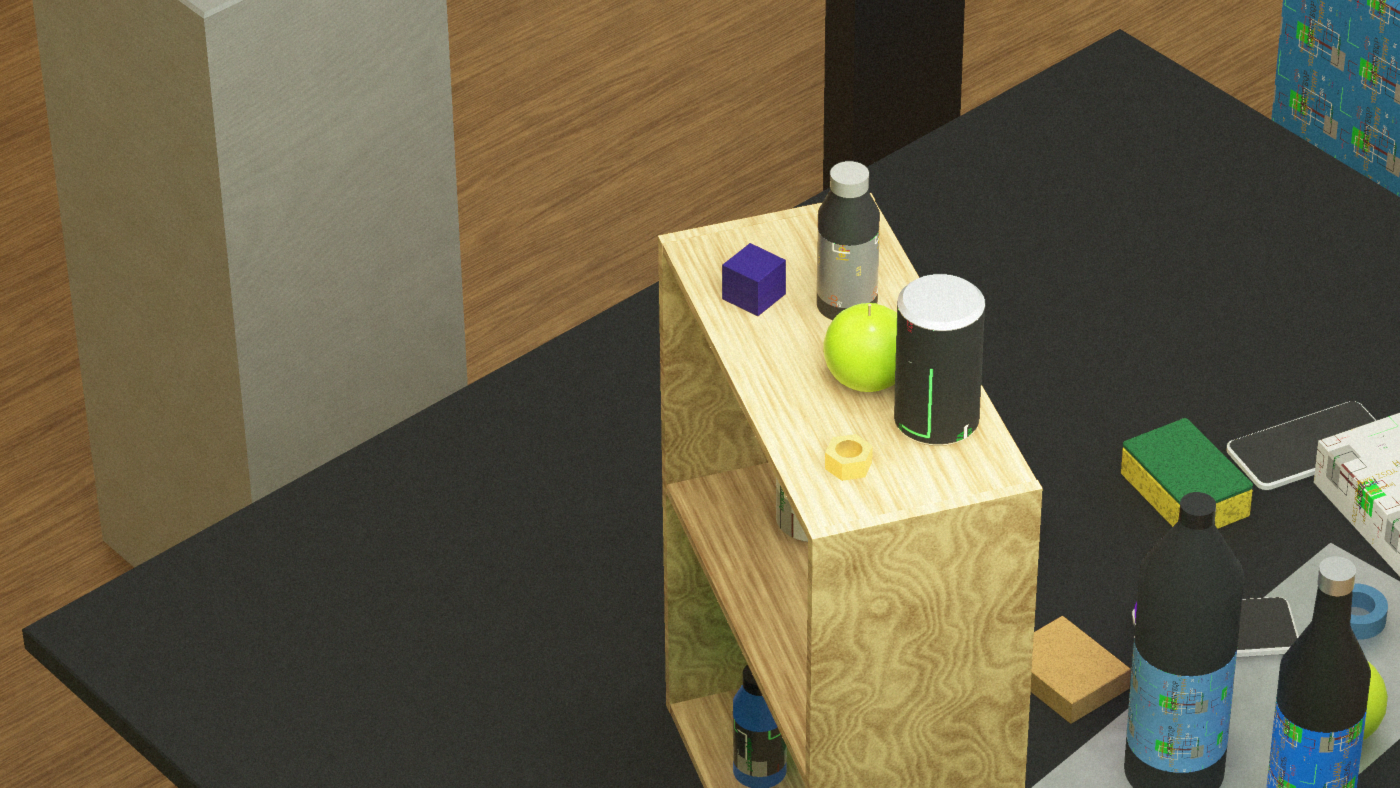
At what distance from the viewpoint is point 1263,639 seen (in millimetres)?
3867

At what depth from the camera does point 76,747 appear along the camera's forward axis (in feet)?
16.03

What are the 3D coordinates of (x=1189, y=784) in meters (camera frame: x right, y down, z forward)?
(0.424, 0.338, 3.703)

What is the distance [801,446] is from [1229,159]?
4.210 ft

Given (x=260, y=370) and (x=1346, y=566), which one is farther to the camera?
(x=260, y=370)

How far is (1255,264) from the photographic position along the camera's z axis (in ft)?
14.11

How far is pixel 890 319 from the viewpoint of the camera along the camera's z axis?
3.30 meters

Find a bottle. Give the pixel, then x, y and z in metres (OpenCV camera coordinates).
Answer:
(1184, 654), at (0.409, 0.220, 3.603)

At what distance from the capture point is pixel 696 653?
377.7 centimetres

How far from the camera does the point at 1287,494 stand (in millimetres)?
4033

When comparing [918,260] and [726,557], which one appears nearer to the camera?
[726,557]

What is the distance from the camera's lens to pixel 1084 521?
4.01 meters

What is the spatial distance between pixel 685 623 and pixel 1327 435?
71.7cm

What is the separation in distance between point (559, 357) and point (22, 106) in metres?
1.85

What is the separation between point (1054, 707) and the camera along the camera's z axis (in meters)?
3.81

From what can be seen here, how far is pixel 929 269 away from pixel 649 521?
470 millimetres

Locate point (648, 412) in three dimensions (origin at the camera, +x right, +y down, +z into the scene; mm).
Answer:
(-50, 18, 4131)

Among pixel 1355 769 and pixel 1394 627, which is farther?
pixel 1394 627
